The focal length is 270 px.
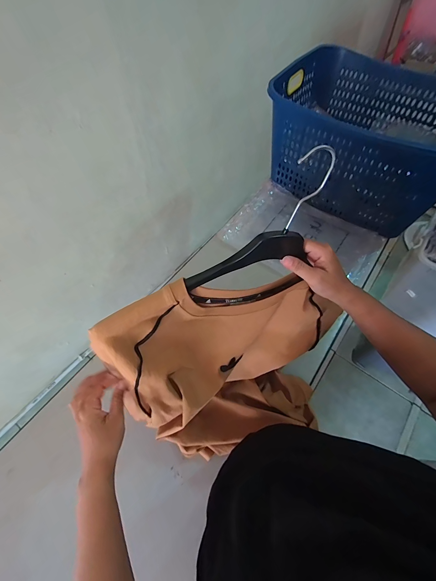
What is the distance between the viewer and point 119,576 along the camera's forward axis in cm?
28.8

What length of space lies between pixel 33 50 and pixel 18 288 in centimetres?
66.1

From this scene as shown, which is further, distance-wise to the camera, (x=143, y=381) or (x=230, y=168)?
(x=230, y=168)

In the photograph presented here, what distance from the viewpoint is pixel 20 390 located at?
4.019 ft

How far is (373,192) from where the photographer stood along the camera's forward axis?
731 mm

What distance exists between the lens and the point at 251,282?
79.5 centimetres

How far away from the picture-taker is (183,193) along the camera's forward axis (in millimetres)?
1298

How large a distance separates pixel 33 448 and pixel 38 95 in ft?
2.752

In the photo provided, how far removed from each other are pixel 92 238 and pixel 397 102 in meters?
1.133

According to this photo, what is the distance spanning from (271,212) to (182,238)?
2.339ft

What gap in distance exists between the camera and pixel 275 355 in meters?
0.526

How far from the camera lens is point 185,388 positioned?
41.5 centimetres

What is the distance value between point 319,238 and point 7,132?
0.893 m

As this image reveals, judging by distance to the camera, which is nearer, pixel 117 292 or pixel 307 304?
pixel 307 304

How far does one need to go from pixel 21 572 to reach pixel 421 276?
1176 millimetres

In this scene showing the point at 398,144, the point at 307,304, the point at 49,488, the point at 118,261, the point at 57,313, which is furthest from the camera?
the point at 118,261

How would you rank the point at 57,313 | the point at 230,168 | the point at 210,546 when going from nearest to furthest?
the point at 210,546
the point at 57,313
the point at 230,168

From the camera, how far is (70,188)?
2.793 ft

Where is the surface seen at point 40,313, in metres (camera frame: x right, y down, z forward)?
(-0.670, 0.085, 1.014)

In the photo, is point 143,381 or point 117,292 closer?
point 143,381

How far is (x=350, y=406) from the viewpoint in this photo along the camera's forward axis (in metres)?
1.215

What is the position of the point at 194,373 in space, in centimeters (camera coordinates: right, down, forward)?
(-3.8, 13.3, 42.7)

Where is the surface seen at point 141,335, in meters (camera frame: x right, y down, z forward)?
(-0.098, 0.057, 0.342)
